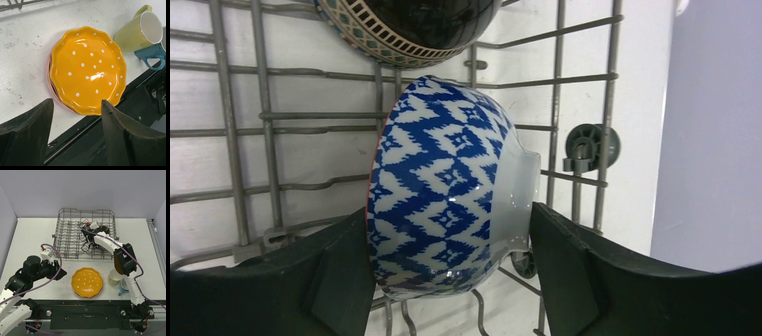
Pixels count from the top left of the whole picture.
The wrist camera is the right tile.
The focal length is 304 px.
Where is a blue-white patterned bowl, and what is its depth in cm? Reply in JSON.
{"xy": [438, 168], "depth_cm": 10.5}
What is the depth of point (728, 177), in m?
0.420
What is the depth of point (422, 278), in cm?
11.1
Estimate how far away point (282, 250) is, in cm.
8.4
